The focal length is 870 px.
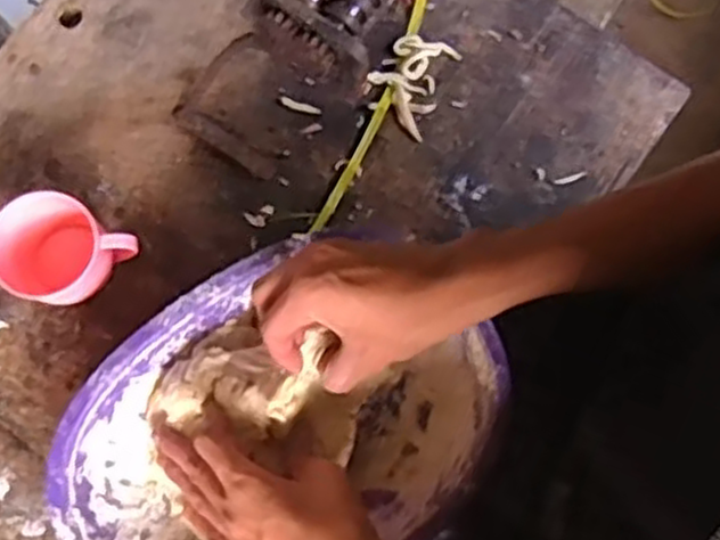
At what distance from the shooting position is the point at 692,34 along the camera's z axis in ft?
5.386

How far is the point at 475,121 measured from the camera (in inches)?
27.56

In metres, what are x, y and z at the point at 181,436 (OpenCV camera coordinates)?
(-0.120, 0.112, 0.591)

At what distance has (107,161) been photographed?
68.8 centimetres

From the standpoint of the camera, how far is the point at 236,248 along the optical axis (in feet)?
2.226

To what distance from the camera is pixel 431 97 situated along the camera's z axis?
27.62 inches

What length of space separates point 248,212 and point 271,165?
4.2 cm

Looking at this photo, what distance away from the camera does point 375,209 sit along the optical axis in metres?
0.685

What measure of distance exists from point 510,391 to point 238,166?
0.286m

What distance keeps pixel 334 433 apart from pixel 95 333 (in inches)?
7.77

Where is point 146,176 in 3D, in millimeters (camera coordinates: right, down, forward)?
(-167, -74, 690)

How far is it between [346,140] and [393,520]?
0.292 m

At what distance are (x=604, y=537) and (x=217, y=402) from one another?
0.276 meters

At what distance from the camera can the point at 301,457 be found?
58.7 cm

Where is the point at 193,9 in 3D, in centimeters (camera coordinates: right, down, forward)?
(-13.7, -21.5, 72.3)

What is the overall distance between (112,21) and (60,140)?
111mm

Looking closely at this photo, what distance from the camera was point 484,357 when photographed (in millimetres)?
568

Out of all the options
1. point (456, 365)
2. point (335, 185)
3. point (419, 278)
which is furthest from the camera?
point (335, 185)

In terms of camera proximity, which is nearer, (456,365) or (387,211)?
(456,365)

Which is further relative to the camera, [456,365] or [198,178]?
[198,178]

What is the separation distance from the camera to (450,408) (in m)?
0.607

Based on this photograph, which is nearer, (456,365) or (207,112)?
(456,365)

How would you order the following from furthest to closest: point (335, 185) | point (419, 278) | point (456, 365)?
point (335, 185) > point (456, 365) > point (419, 278)
